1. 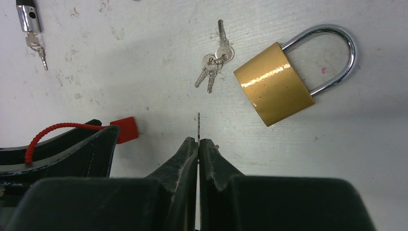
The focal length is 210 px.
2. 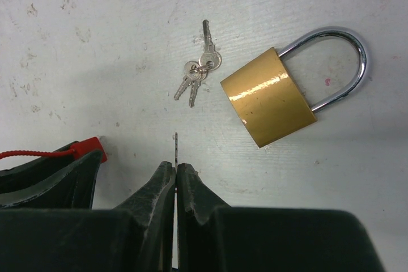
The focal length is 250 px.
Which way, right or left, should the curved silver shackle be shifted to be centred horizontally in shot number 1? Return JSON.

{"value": "left"}

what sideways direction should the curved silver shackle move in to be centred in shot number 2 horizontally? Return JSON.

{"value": "left"}

